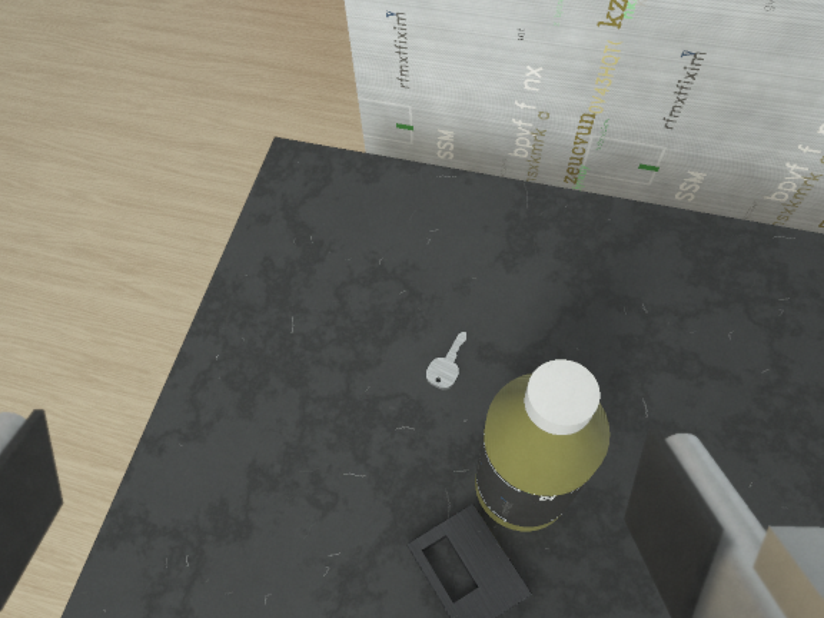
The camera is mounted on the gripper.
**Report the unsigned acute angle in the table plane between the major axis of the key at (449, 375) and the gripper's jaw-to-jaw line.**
61°

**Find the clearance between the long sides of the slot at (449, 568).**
0.7 inches

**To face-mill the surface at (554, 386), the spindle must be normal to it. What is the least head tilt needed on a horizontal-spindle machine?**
90°

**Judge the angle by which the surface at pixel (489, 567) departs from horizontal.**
0°

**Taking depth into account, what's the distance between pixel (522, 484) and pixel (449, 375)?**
5.8 inches

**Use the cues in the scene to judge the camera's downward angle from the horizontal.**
62°

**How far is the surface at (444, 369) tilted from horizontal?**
1°

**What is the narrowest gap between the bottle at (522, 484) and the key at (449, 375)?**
1.9 inches

